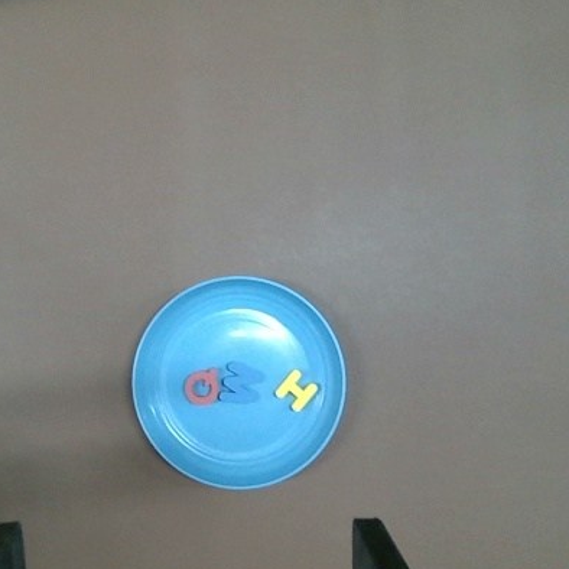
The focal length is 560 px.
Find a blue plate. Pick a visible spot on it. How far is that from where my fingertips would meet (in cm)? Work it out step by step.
Where the fingertips would meet: pixel (190, 527), depth ≈ 16.4 cm
Blue plate: pixel (239, 361), depth ≈ 53.4 cm
Ahead = object depth - fingertip depth = 53.4 - 16.4 = 37.0 cm
Right of the fingertips ≈ 2.2 cm
Down from the fingertips ≈ -2.4 cm
Straight-line distance = √(ahead² + right² + down²) = √(37.0² + 2.2² + (-2.4)²) = 37.1 cm
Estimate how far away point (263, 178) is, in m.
0.538
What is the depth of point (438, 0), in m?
0.527
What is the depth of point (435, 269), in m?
0.533
